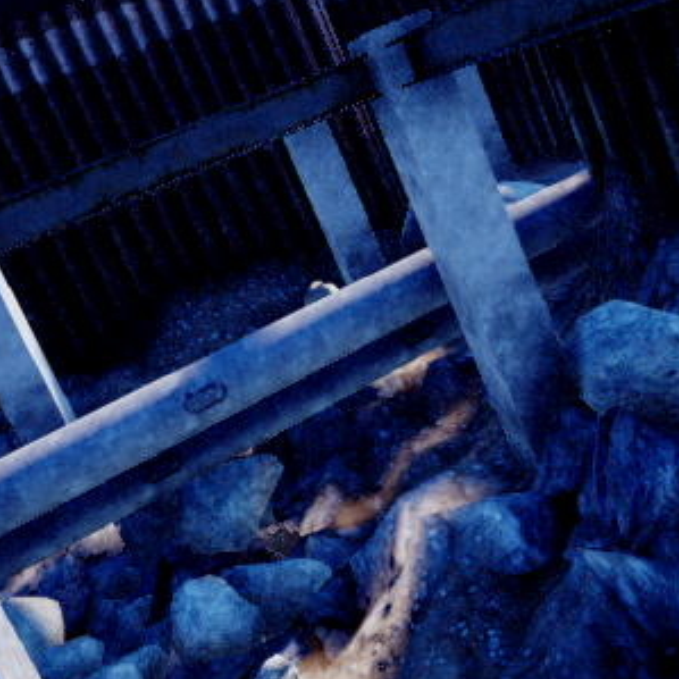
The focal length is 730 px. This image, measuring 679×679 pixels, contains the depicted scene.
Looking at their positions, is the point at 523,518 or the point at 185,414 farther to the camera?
the point at 185,414

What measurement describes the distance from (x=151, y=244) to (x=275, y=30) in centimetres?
511

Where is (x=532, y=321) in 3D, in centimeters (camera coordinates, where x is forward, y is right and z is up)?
(645, 173, 20)

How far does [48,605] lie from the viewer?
29.6 ft

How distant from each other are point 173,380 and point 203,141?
3106mm

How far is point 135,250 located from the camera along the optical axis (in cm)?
1495

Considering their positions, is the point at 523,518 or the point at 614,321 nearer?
the point at 614,321

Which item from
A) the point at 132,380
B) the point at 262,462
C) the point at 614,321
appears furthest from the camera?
the point at 132,380

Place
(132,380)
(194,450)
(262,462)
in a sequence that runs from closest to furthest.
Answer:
1. (194,450)
2. (262,462)
3. (132,380)

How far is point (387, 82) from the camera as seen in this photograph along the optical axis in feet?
18.5

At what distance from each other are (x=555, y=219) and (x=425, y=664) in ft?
16.7

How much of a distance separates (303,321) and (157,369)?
6797 millimetres

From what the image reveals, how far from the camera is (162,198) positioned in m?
14.7

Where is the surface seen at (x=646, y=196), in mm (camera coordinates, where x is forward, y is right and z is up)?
(7280, 3232, 1513)

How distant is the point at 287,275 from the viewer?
15.3 metres

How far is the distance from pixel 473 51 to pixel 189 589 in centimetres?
576

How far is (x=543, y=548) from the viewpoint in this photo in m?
5.78

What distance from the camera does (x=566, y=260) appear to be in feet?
30.4

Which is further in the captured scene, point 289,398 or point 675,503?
point 289,398

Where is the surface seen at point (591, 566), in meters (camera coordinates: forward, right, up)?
(4.50, 1.49, -1.27)

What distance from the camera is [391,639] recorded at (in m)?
6.31

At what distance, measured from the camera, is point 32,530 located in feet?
27.7

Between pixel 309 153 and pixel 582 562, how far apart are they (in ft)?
24.7
